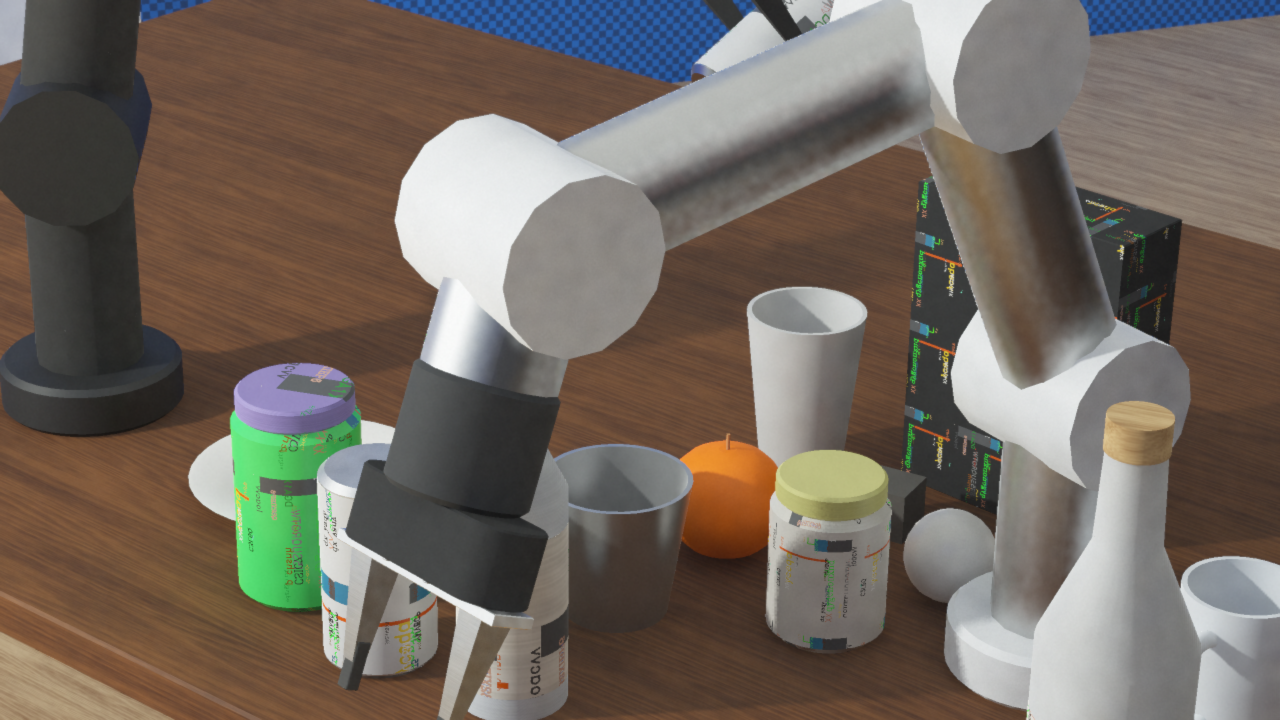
lens-to-cup at x=623, y=544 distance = 1.58 m
point x=722, y=42/the jar at x=828, y=551 closer to camera = the jar at x=828, y=551
point x=831, y=574 compared to point x=705, y=191, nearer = point x=705, y=191
point x=867, y=81 or the ball at x=947, y=552 in front = point x=867, y=81
deeper object, point x=732, y=235 vs point x=851, y=603 = point x=732, y=235
depth at point x=1119, y=677 = 1.21 m
